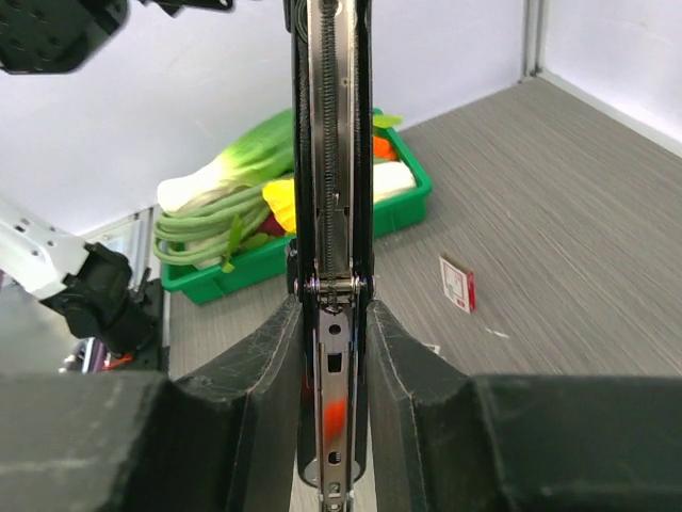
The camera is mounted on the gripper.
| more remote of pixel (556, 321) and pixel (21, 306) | pixel (21, 306) |
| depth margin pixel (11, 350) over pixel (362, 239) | 488 mm |
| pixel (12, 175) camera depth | 677 mm |
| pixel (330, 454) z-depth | 156 mm |
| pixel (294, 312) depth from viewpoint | 124 mm |
